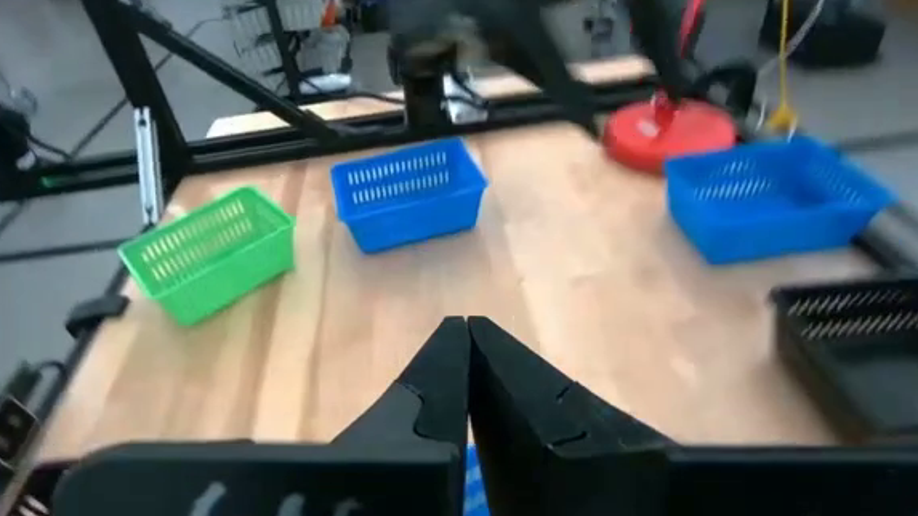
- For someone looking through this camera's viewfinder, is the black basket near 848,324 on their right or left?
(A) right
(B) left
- A
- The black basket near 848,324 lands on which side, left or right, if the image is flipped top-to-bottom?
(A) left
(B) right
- B
